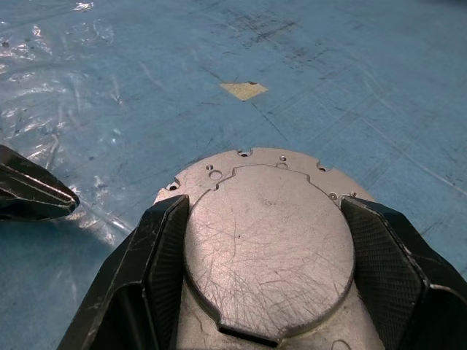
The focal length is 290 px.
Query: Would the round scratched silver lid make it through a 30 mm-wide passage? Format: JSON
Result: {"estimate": false}
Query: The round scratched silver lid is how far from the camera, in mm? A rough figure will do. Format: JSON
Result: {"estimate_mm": 90}
